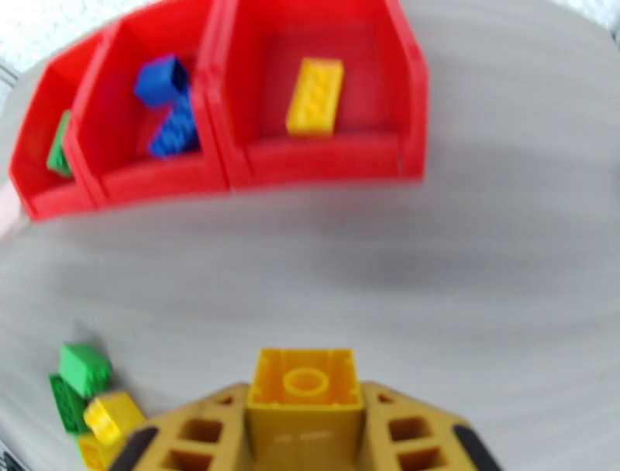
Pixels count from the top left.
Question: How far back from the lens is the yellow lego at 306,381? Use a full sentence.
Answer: Seen from the camera, the yellow lego at 306,381 lies at a depth of 0.091m.

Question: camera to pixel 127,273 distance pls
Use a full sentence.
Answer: The z-distance from the camera to pixel 127,273 is 0.236m.

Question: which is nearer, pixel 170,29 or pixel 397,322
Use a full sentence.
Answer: Of pixel 170,29 and pixel 397,322, the one in front from the camera's view is pixel 397,322.

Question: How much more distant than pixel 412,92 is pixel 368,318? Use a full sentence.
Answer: The depth gap between pixel 412,92 and the farther pixel 368,318 is 0.051m.

